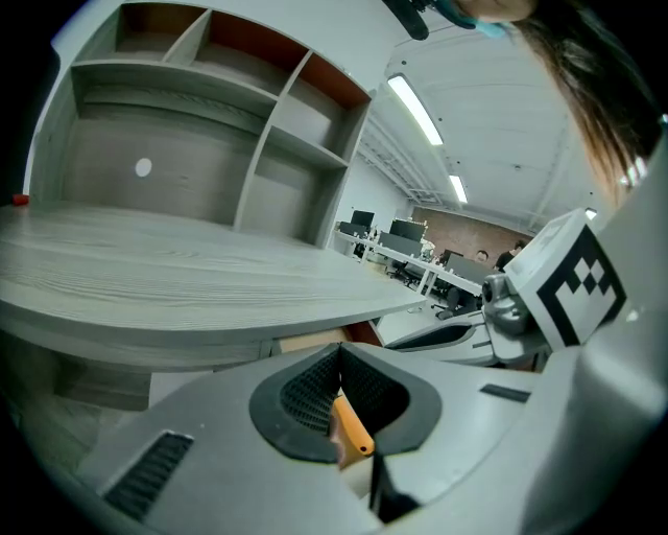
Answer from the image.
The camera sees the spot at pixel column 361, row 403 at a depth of 7.7 centimeters.
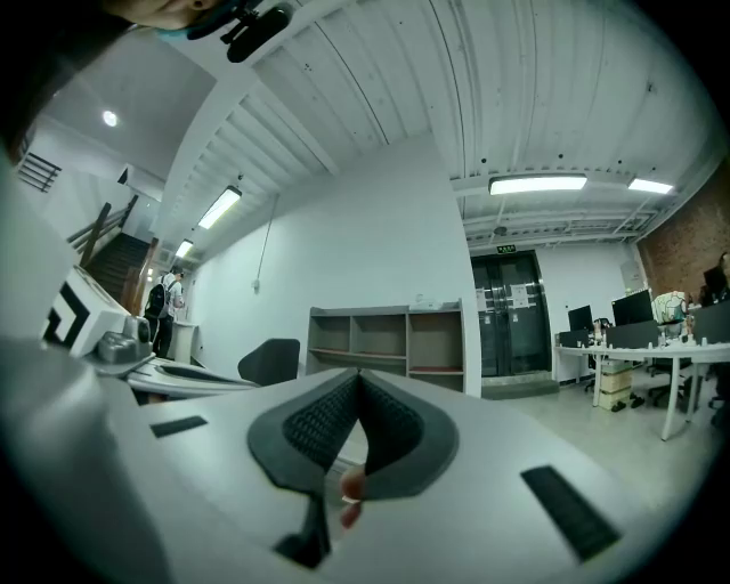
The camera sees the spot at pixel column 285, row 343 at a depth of 100.1 centimeters.
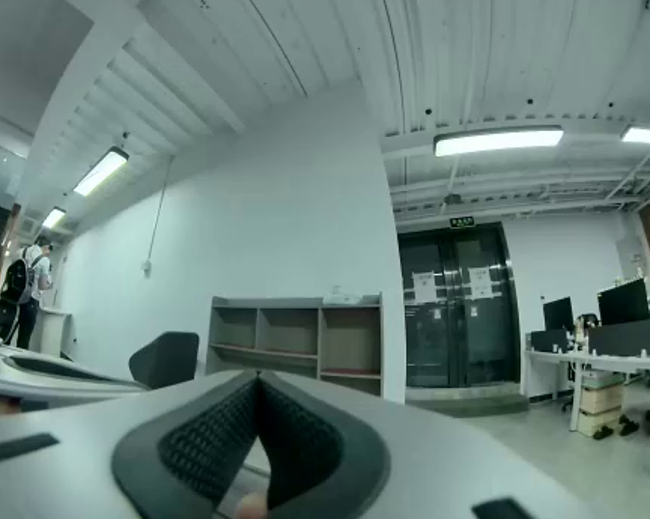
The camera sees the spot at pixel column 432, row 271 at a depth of 359.7 centimeters.
